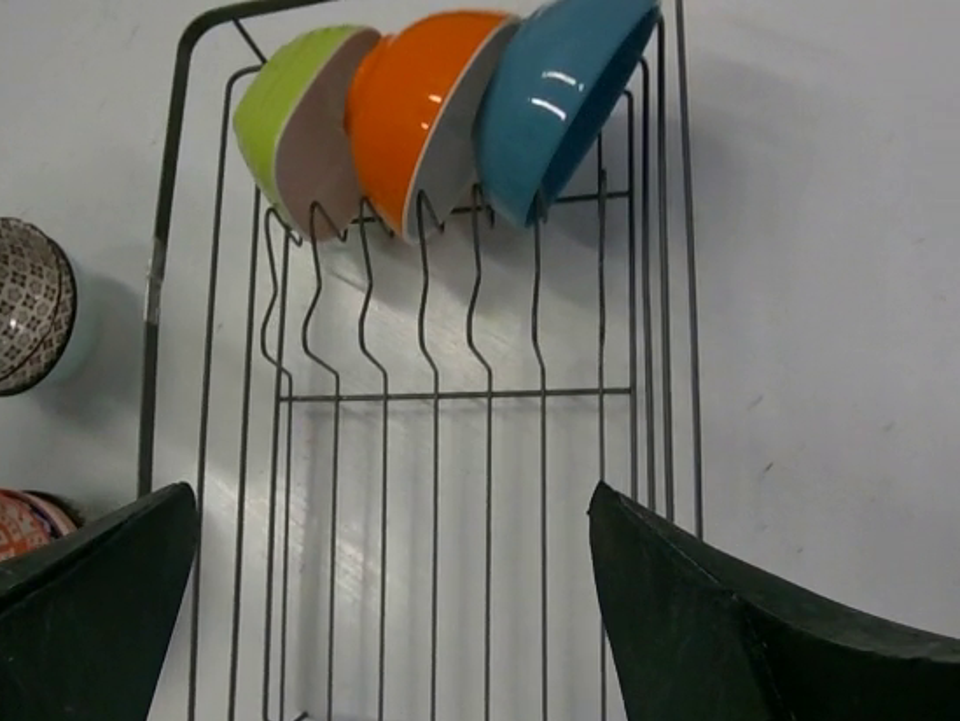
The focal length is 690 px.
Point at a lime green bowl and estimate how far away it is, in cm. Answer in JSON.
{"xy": [289, 114], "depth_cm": 31.8}
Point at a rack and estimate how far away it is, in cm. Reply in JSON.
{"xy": [432, 412], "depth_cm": 41.2}
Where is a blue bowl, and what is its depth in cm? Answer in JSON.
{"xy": [569, 62], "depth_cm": 27.7}
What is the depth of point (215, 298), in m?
0.467
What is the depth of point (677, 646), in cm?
9.7
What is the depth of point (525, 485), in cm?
39.1
